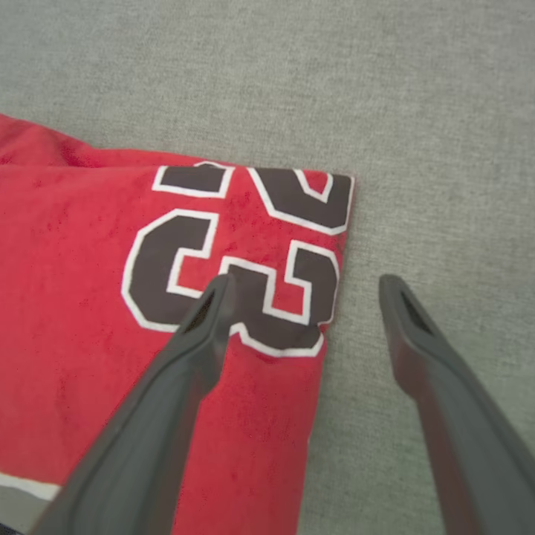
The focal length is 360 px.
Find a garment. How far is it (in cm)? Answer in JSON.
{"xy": [27, 255], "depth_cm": 13.9}
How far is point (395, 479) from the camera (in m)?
0.141
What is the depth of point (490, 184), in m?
0.155
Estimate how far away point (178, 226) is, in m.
0.133
